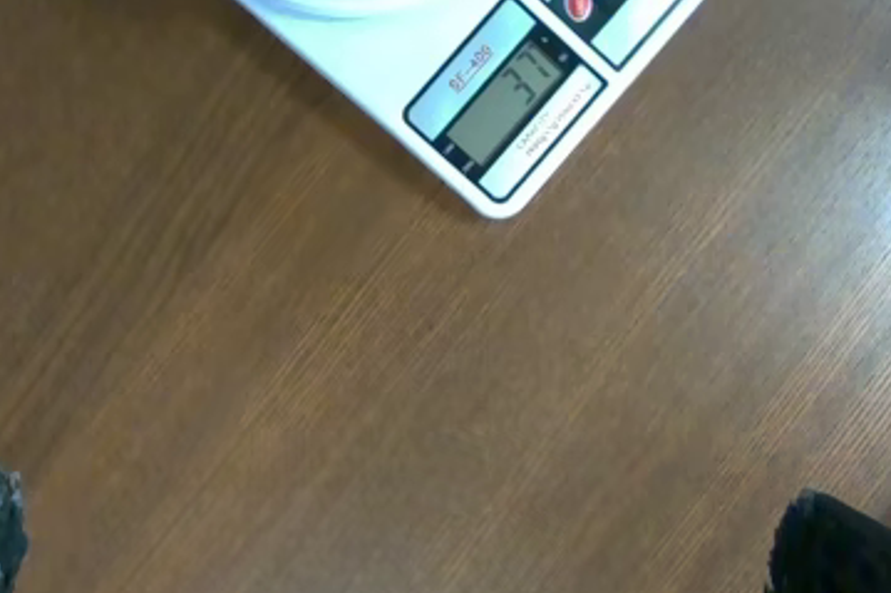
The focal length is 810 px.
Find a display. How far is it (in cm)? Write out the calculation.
Position in the image: (522, 83)
Endpoints: (464, 152), (546, 56)
Apparent size = √((546 − 464)² + (152 − 56)²) = 126 px
Actual size ≈ 5.2 cm
Distance from the camera = focal length × actual size / apparent size = 810 × 5.2 / 126 = 33.4 cm
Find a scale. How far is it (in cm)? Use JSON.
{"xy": [485, 35], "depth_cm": 32.6}
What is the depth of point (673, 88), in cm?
34.7
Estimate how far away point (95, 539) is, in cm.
34.1
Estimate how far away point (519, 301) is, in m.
0.343
